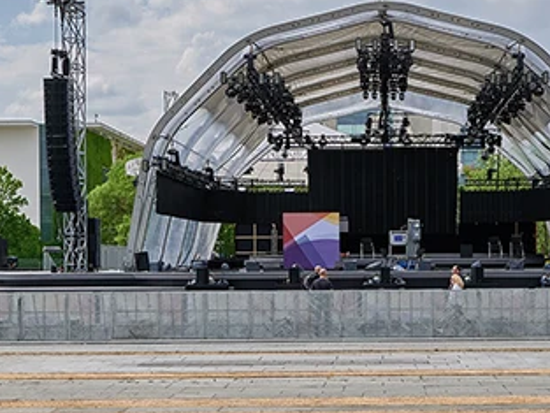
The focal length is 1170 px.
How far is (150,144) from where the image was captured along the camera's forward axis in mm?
48220

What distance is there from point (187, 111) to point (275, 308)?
24.0 meters

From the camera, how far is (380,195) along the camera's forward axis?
58671 millimetres

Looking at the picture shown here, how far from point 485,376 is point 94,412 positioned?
20.3 ft

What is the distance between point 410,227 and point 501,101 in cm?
1182

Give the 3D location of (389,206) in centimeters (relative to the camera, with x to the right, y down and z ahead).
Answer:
(578, 0, 5864)

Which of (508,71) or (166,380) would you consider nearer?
(166,380)

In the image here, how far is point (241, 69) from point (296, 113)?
11871mm

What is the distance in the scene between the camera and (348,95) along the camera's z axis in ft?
219

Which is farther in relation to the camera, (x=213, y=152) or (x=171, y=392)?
(x=213, y=152)

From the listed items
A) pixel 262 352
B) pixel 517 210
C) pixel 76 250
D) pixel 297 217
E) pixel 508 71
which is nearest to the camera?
pixel 262 352

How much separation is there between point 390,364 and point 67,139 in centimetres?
2343

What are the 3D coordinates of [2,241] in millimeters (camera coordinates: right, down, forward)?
(-13433, 1727, 59813)

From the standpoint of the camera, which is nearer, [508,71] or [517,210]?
[508,71]

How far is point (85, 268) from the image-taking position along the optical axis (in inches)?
1695

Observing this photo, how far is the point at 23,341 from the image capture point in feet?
88.7

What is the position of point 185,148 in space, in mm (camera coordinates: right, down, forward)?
(-4168, -2744, 55700)

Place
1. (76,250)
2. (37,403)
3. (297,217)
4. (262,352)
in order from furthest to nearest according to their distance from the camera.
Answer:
(76,250), (297,217), (262,352), (37,403)

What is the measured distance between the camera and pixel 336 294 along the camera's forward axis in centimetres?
2643

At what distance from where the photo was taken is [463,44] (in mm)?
49673

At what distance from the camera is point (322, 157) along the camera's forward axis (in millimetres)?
59190

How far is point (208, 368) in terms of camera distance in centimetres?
1995

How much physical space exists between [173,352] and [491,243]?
4538 centimetres
